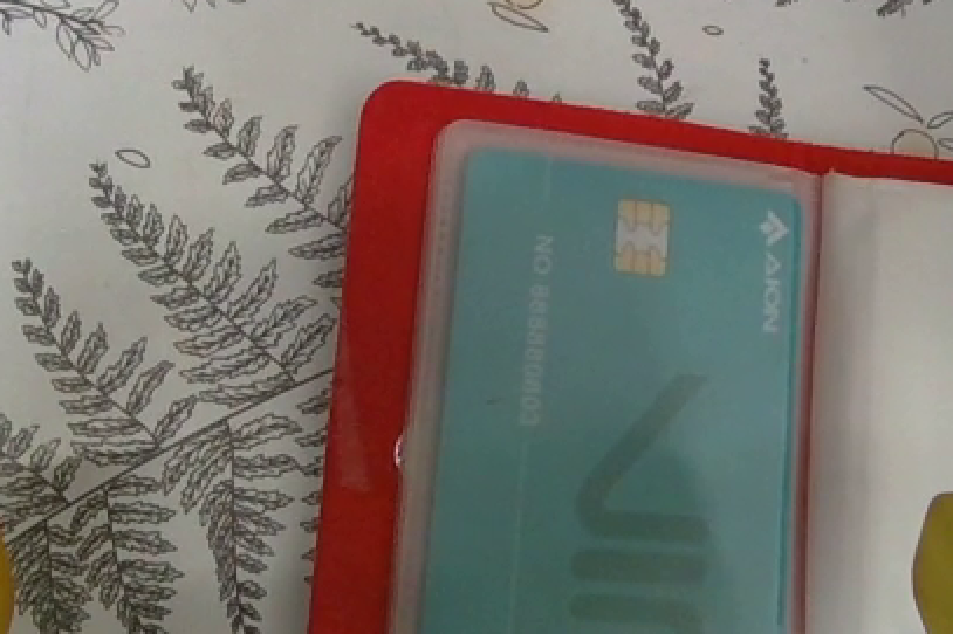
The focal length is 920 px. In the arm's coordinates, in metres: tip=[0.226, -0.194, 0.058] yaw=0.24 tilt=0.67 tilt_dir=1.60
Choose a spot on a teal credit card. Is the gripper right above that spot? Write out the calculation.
Teal credit card: pixel (609, 574)
Where the gripper would land: (420, 511)
Offset right in the picture ~ 0.027 m
Offset up in the picture ~ -0.009 m
Picture right, in the arm's axes = (cos(yaw), sin(yaw)) = (cos(0.24), sin(0.24)) = (0.971, 0.238)
Picture up, in the arm's axes = (-sin(yaw), cos(yaw)) = (-0.238, 0.971)
Move = offset right * picture right + offset up * picture up = 0.027 * (0.971, 0.238) + (-0.009) * (-0.238, 0.971) = (0.028, -0.002) m
New position = tip + move = (0.226, -0.194) + (0.028, -0.002) = (0.254, -0.196) m
Distance to move = sqrt(0.028**2 + (-0.002)**2) = 0.028 m
Lined up (within 0.02 m)? 0.028 >= 0.02, so no
